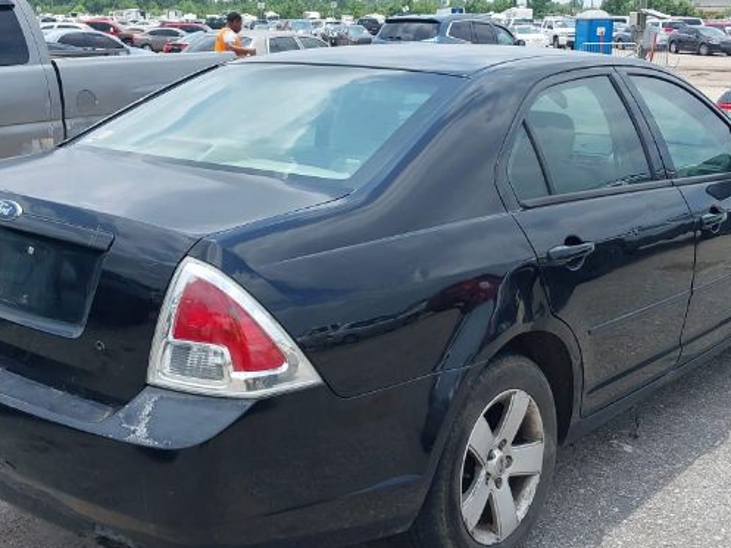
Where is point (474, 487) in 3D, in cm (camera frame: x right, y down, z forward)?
(33, 65, 314)

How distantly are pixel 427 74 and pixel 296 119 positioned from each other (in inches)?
19.0

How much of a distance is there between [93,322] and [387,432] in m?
0.83

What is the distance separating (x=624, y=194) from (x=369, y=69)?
1.04m

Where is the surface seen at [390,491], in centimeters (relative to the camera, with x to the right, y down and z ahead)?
(7, 60, 280)

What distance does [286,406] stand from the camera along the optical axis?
2.53 metres

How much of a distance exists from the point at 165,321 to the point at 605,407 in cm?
190

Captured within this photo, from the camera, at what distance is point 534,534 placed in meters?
3.58

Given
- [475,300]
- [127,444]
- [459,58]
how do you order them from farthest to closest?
[459,58], [475,300], [127,444]

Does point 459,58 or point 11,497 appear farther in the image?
point 459,58

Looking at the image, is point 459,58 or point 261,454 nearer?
point 261,454

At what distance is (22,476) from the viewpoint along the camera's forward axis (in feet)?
9.05

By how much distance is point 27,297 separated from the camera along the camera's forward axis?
2843 mm

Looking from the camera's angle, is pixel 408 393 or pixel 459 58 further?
pixel 459 58

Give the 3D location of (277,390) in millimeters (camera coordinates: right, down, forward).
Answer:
(-217, 286, 2521)

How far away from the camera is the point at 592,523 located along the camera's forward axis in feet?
12.0

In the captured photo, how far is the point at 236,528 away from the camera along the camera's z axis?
2556 mm

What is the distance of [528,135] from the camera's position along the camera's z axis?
347 centimetres

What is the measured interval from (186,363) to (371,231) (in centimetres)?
64

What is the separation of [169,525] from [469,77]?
5.94 ft

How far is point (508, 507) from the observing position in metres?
3.26

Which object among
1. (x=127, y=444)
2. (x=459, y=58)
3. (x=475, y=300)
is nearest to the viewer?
(x=127, y=444)

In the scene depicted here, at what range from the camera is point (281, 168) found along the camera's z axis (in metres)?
3.22
